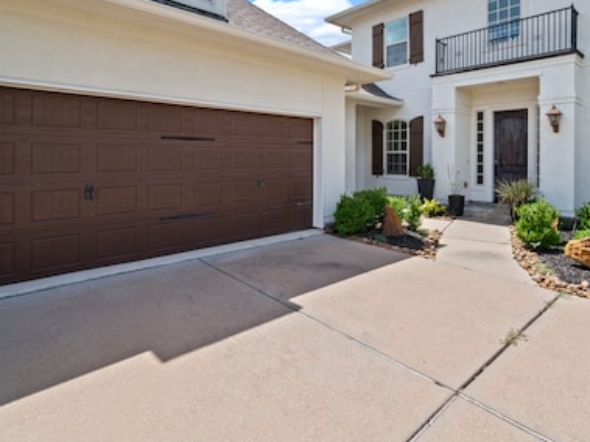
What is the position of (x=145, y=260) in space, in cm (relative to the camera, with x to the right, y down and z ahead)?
(-196, 49, 547)

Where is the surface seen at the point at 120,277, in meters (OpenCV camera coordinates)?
(-2.01, 0.63, 4.86)

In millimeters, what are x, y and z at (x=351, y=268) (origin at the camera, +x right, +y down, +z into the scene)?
(756, 587, 5088)

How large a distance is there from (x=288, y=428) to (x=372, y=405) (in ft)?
1.72

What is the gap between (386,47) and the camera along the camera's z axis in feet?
35.8

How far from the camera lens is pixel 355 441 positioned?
215 cm

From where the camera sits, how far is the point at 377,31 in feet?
36.1

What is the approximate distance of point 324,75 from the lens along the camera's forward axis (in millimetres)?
7037

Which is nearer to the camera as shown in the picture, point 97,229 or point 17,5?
point 17,5

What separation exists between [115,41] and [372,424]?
4.98 metres

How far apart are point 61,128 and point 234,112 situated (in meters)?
2.35

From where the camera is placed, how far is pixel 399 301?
3999 mm

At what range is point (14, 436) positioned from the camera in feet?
7.66

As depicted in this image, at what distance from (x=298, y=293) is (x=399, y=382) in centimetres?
177

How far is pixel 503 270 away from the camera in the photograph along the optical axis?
490 centimetres

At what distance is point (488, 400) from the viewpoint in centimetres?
242

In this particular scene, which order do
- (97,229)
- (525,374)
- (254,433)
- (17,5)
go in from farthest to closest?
1. (97,229)
2. (17,5)
3. (525,374)
4. (254,433)

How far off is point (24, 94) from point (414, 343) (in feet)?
15.6

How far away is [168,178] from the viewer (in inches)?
219

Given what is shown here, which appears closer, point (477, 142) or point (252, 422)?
point (252, 422)

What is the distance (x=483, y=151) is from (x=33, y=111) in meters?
9.27

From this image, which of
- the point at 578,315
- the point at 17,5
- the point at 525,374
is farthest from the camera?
the point at 17,5
